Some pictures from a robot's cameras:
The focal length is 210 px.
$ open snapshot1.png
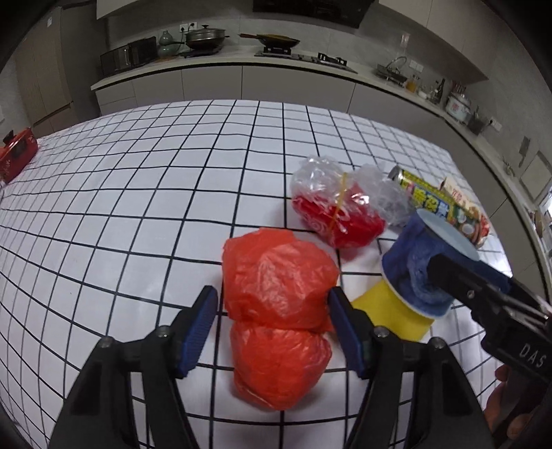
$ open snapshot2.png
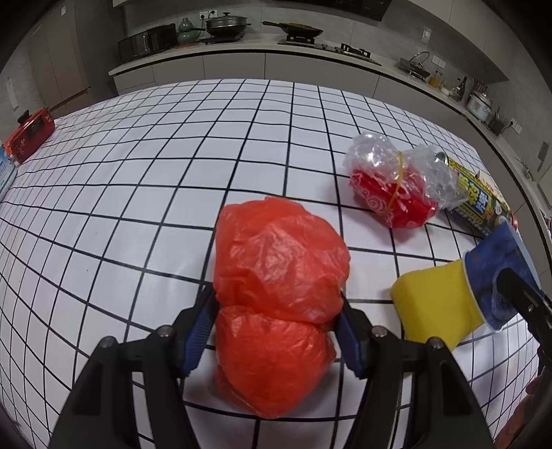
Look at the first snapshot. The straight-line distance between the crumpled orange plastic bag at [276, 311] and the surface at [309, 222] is 9 centimetres.
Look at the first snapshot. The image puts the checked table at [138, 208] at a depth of 18 centimetres.
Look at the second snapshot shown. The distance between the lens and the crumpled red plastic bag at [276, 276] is 8 centimetres.
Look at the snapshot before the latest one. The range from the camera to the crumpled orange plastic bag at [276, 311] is 10 centimetres.
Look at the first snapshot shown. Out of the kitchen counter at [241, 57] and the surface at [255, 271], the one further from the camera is the kitchen counter at [241, 57].
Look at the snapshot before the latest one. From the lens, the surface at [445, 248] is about 10 centimetres away.
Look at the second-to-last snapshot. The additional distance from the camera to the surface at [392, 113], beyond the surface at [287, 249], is 110 centimetres.
